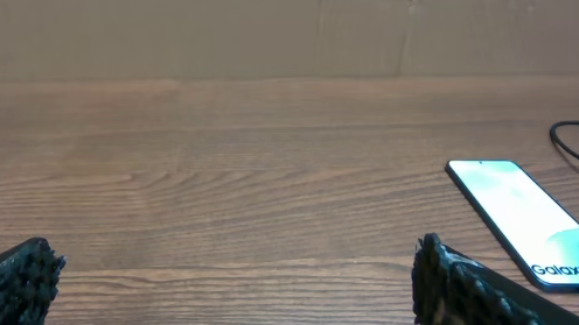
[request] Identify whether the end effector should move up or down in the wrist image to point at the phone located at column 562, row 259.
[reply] down
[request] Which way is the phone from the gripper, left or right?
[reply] right
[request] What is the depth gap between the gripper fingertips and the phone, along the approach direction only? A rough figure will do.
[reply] 6 in
